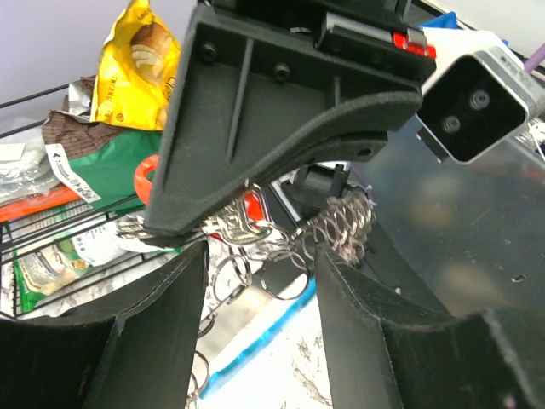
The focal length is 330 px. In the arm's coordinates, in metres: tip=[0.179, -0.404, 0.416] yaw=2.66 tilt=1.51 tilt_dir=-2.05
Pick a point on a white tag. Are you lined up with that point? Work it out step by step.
White tag: pixel (63, 172)
Spot straight below the gripper: (260, 250)
Gap right in the picture ≈ -0.252 m
Gap up in the picture ≈ 0.189 m
Picture right, in the arm's axes = (cos(yaw), sin(yaw)) = (cos(2.66), sin(2.66)) = (-0.886, 0.463)
Picture up, in the arm's axes = (-sin(yaw), cos(yaw)) = (-0.463, -0.886)
Move = gap right * picture right + gap up * picture up = -0.252 * (-0.886, 0.463) + 0.189 * (-0.463, -0.886) = (0.136, -0.284) m
Goal = tip + move = (0.179, -0.404) + (0.136, -0.284) = (0.315, -0.688) m
Length of the move = sqrt(0.136^2 + (-0.284)^2) = 0.315 m
Lined up (within 0.02 m)? 0.315 >= 0.02, so no
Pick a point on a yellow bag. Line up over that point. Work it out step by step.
Yellow bag: pixel (140, 51)
Spot straight below the gripper: (260, 250)
Gap right in the picture ≈ -0.164 m
Gap up in the picture ≈ 0.323 m
Picture right, in the arm's axes = (cos(yaw), sin(yaw)) = (cos(2.66), sin(2.66)) = (-0.886, 0.463)
Picture up, in the arm's axes = (-sin(yaw), cos(yaw)) = (-0.463, -0.886)
Move = gap right * picture right + gap up * picture up = -0.164 * (-0.886, 0.463) + 0.323 * (-0.463, -0.886) = (-0.004, -0.362) m
Goal = tip + move = (0.179, -0.404) + (-0.004, -0.362) = (0.175, -0.766) m
Length of the move = sqrt((-0.004)^2 + (-0.362)^2) = 0.362 m
Already lined up (within 0.02 m)? 0.362 >= 0.02, so no
